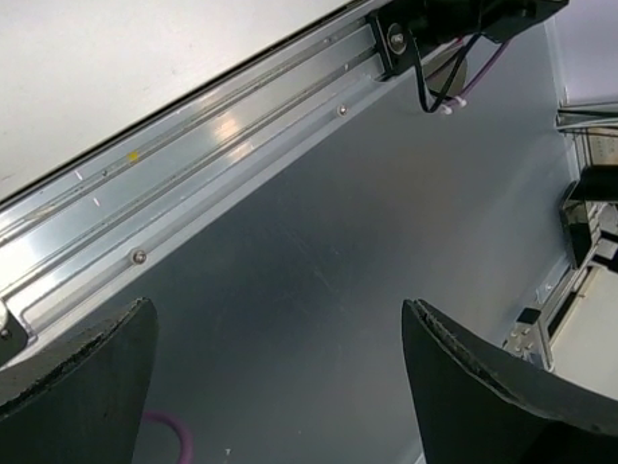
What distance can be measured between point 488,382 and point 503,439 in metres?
0.01

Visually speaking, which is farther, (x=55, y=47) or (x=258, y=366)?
(x=258, y=366)

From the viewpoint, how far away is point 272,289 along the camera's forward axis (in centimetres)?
47.4

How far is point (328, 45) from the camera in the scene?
49.8 centimetres

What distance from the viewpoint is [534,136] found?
0.78 metres

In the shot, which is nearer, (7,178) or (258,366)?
(7,178)

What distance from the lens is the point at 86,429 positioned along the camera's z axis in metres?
0.10

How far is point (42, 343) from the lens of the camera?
1.132 ft

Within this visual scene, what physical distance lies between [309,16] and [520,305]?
550 mm

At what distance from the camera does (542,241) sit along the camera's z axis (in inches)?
32.79

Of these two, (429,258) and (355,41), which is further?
(429,258)

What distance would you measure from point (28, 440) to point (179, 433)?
372 mm

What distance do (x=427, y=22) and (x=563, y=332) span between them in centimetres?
268.5

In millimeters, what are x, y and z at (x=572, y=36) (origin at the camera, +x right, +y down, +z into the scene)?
(394, -290, 799)

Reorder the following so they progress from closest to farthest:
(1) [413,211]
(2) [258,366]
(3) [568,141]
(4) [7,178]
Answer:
(4) [7,178] < (2) [258,366] < (1) [413,211] < (3) [568,141]

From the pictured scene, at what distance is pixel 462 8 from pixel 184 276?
0.38 m

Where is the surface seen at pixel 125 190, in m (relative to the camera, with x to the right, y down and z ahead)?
(-0.131, -0.030, 0.377)

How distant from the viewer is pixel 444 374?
0.352ft

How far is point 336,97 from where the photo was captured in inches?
20.05

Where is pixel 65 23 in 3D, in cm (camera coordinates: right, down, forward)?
(-15.7, -13.4, 33.9)

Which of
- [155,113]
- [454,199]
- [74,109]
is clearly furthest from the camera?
[454,199]

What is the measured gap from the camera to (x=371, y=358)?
576 mm

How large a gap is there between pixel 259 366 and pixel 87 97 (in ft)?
0.86
